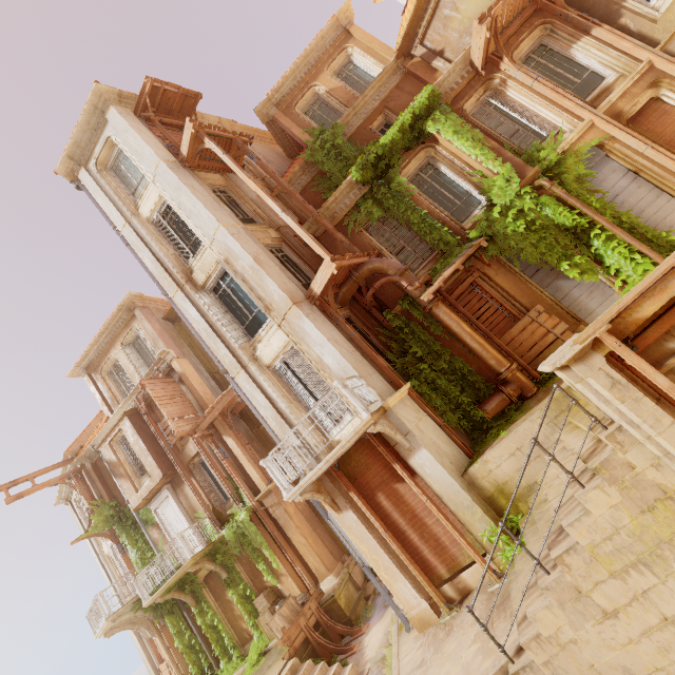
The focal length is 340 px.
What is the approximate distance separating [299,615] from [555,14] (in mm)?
21643

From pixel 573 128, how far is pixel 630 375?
9.46 meters

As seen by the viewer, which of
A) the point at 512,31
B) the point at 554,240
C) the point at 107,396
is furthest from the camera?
the point at 107,396

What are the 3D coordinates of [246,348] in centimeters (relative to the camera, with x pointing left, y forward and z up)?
(296, 1094, -36)

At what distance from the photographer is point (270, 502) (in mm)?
14305

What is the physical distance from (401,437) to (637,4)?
14.4m

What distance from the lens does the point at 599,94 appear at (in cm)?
1055

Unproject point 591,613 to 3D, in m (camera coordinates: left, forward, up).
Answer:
(-3.86, 5.14, -4.20)

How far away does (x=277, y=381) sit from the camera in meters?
10.6

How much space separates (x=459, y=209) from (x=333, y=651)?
1516 centimetres

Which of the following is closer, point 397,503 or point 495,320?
point 397,503

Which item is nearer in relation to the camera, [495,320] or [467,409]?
[467,409]

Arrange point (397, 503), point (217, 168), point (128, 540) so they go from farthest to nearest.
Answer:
point (128, 540) > point (217, 168) > point (397, 503)

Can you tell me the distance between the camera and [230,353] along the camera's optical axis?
10.9 meters

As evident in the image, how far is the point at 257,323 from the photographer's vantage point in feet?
36.5

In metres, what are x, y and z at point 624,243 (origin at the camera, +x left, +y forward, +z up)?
(-7.97, 9.36, 2.62)

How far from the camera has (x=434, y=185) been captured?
39.2 feet

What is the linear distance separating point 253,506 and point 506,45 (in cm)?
1975

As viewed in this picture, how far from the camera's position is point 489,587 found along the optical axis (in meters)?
7.56

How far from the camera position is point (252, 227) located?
1255cm

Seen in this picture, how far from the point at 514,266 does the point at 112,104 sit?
16.2 meters

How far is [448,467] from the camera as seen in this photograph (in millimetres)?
8094
